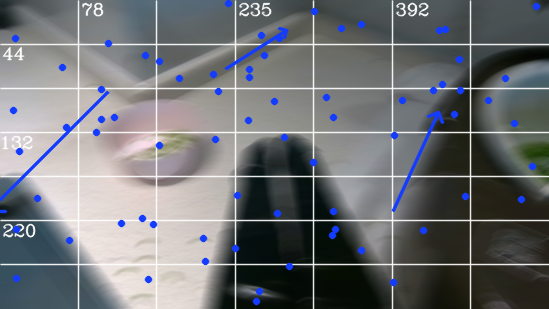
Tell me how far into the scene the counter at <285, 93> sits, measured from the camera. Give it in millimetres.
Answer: 565
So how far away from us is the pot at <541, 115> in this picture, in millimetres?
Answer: 318
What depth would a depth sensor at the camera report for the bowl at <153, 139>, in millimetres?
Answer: 463
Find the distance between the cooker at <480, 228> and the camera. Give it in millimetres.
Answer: 143
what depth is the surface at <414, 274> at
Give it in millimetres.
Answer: 159
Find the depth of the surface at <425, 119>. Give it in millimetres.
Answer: 511
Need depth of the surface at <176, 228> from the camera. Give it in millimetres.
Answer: 361
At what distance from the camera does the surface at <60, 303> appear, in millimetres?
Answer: 584
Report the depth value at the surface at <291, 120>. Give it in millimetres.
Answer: 512
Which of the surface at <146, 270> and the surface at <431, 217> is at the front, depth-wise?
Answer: surface at <431, 217>
